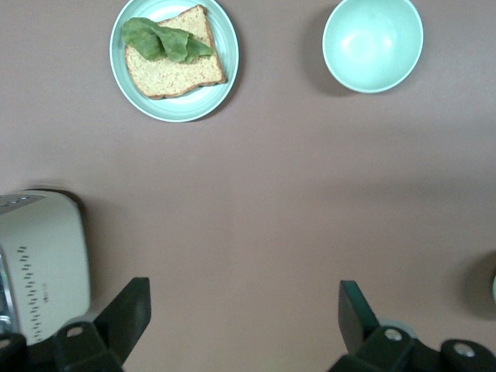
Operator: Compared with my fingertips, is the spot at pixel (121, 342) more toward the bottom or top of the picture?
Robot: Bottom
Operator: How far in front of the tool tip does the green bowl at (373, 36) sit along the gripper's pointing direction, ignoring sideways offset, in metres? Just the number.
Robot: 0.334
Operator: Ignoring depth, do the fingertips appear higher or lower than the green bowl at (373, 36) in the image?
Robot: Lower
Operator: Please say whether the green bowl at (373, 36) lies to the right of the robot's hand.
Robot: Yes
